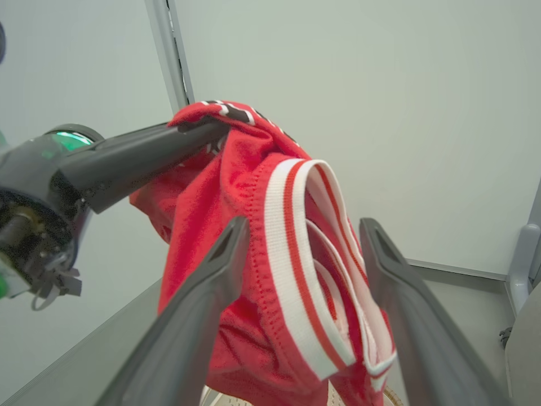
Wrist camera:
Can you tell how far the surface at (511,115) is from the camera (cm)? Approx. 52.7 cm.
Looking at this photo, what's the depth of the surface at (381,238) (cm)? Approx. 9.1 cm.
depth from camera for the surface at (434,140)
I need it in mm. Approx. 619 mm.
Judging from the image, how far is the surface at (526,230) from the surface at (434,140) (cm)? Approx. 29.9 cm.
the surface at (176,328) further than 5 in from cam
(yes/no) No.
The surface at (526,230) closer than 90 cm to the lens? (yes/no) Yes.
